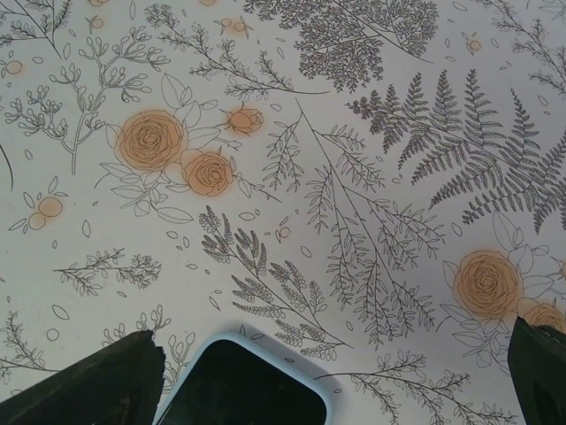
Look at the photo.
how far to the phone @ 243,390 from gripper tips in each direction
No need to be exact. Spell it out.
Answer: five centimetres to the left; nine centimetres down; six centimetres forward
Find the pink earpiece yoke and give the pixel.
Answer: no pink earpiece yoke in view
